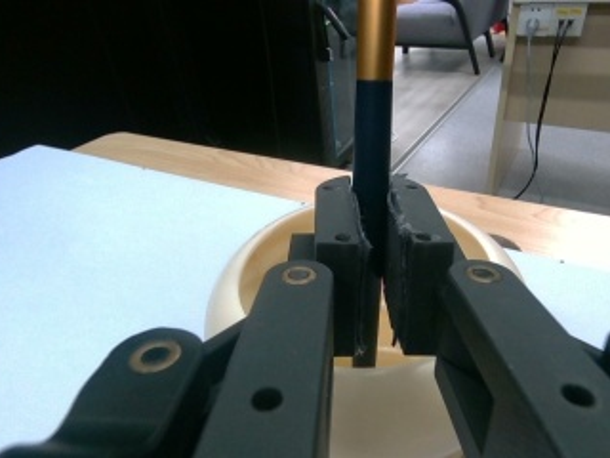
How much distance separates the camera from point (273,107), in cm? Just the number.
145.4

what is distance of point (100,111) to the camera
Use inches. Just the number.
51.4

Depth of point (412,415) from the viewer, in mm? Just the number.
97

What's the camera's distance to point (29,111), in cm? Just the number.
113.4

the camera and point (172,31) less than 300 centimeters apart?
Yep.

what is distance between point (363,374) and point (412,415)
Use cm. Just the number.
1.6

